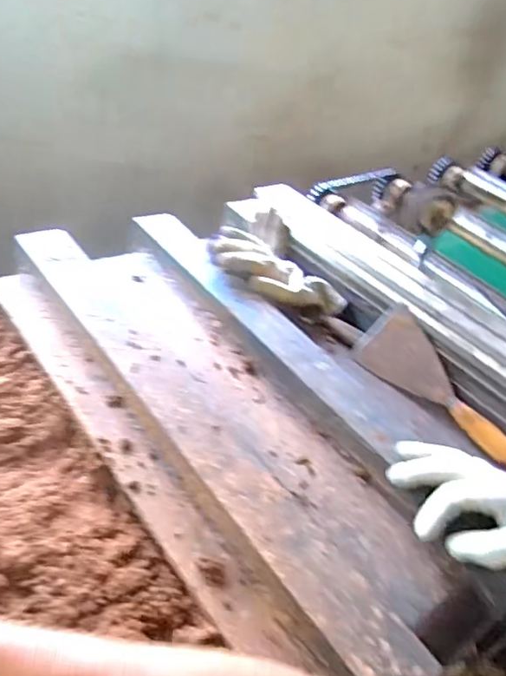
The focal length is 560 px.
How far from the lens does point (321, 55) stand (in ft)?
6.071

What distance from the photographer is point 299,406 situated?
61.8 cm

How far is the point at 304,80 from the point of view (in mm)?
1865

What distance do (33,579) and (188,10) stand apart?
4.704 ft

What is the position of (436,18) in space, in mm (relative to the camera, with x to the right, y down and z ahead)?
(640, -1115, 1985)

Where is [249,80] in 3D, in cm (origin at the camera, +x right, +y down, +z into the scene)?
(-1.3, -78.0, 170.5)

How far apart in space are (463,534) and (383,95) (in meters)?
2.002

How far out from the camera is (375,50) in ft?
6.445

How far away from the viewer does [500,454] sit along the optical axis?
1.975 feet

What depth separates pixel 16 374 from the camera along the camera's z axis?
0.591 metres

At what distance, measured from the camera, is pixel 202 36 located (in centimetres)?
150.8

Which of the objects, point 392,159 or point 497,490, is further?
point 392,159

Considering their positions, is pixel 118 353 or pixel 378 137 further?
pixel 378 137

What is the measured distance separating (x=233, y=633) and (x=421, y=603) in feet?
0.546

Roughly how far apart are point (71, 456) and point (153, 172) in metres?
1.274

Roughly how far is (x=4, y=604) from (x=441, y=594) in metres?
0.355

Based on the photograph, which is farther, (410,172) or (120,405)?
(410,172)

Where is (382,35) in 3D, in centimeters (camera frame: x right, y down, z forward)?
(44.1, -103.2, 193.2)

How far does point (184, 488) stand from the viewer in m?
0.503

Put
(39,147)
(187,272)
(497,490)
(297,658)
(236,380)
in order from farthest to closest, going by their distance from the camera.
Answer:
(39,147) > (187,272) > (236,380) > (497,490) > (297,658)

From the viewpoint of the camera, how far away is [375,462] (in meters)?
0.559

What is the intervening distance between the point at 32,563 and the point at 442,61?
228.4 centimetres

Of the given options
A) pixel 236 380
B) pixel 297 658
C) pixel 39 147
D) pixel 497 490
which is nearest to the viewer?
pixel 297 658
